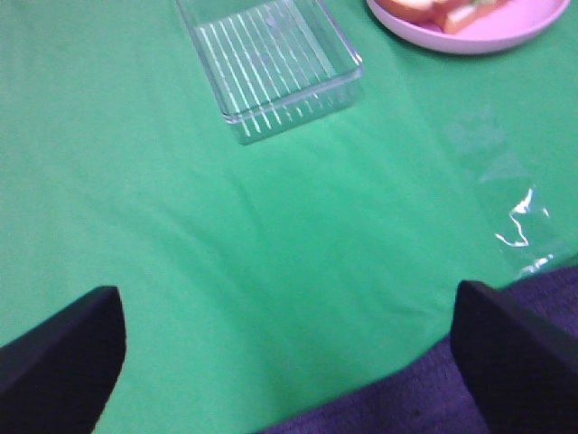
camera depth of point x=284, y=386 - 12.8 in
point x=53, y=362–point x=299, y=159 distance - 13.4 in
point x=284, y=212 depth (from camera) - 15.4 in
viewer distance to point x=260, y=233 - 15.1 in
point x=53, y=362 depth value - 3.4 in
depth of point x=299, y=159 - 16.3 in
range to point x=342, y=200 - 15.4 in
point x=238, y=382 range from camera - 13.0 in
